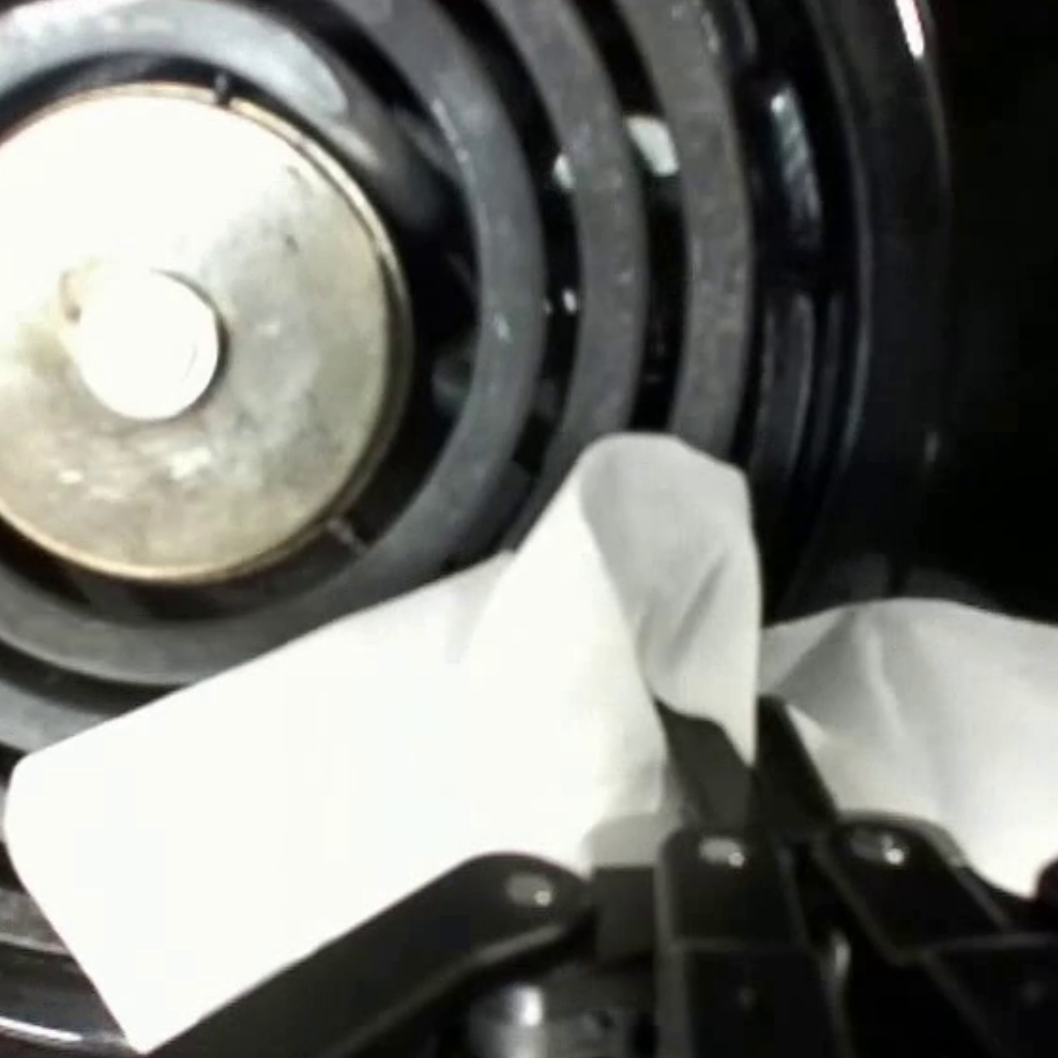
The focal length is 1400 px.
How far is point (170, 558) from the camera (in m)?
0.164
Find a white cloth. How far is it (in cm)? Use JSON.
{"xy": [394, 792], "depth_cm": 17.1}
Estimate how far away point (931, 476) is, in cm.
17.5
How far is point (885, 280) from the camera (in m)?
0.167
